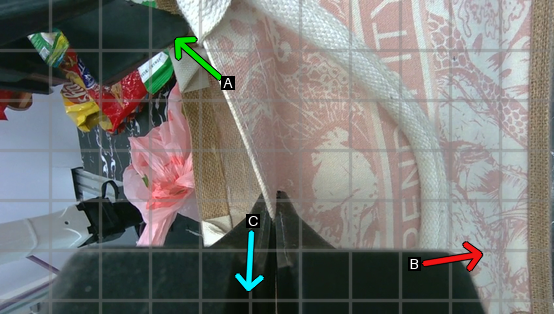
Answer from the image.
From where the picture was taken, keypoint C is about 4.8 cm away.
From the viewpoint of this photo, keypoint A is 20.5 cm away.
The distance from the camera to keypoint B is 17.1 cm.
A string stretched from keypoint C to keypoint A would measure 20.2 cm.
